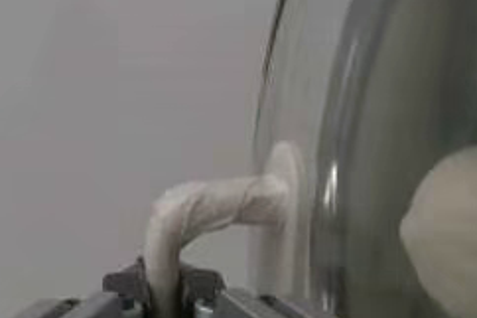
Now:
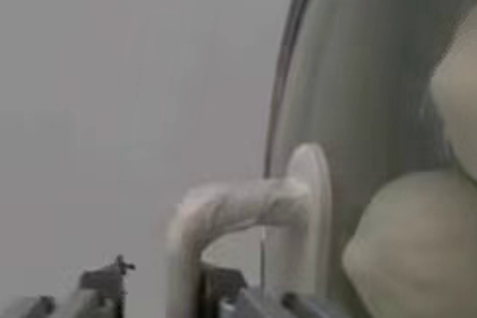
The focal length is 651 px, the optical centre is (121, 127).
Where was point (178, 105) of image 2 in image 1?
[218, 72]
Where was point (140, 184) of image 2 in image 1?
[178, 150]
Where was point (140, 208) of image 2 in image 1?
[177, 174]
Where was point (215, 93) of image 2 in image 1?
[256, 61]
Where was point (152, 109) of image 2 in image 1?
[192, 76]
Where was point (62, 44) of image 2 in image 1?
[103, 8]
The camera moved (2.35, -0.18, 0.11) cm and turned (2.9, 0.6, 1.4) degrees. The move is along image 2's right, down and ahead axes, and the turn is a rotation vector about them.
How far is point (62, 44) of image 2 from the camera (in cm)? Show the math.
In image 1: (103, 8)
Lens distortion: small
With the camera's turn undone = (103, 8) rotated by (-2.9, -0.6, -1.4) degrees = (94, 42)
Disparity in x = 94 - 62 = 32 px
Pixels from centre = 94 - 121 = -27 px
Depth = (focal length · move right - pixels from centre · move ahead) / disparity = (651 · 2.35 - (-27) · 0.11) / 32 = (1529.85 - (-2.97)) / 32 = 1532.82 / 32 = 47.9 cm
